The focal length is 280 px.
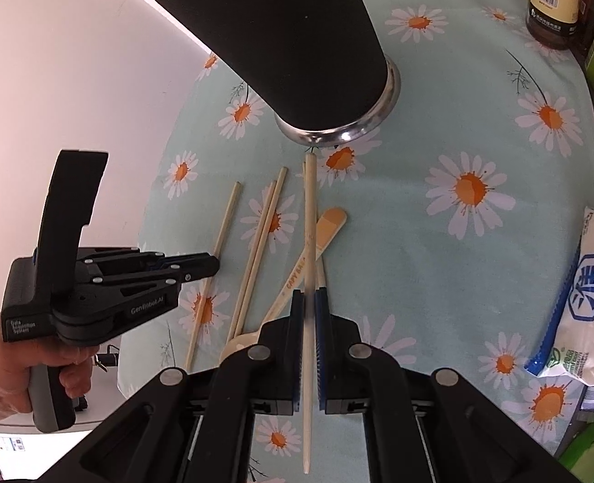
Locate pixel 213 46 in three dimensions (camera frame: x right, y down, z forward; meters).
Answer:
(-0.051, -0.115, 0.132)

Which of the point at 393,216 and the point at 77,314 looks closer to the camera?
the point at 77,314

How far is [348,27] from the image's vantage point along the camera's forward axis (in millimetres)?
126

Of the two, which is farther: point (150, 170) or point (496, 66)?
point (150, 170)

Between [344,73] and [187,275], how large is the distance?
18.2cm

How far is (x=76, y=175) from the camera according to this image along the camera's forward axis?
10.5 cm

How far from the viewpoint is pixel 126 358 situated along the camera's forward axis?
0.30 meters

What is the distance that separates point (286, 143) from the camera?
9.21 inches

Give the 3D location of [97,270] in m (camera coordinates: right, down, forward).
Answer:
(-0.137, 0.022, 0.156)

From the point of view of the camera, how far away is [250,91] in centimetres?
27.4

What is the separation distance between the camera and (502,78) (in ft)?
0.49

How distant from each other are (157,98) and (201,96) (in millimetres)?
1260

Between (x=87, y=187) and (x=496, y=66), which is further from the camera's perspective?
(x=496, y=66)

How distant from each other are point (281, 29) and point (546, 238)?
19.9 cm

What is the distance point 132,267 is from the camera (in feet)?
0.65

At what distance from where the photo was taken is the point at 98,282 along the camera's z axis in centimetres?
14.1

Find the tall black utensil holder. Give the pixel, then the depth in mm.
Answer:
(282, 26), 111 mm

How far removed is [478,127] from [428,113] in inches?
1.56
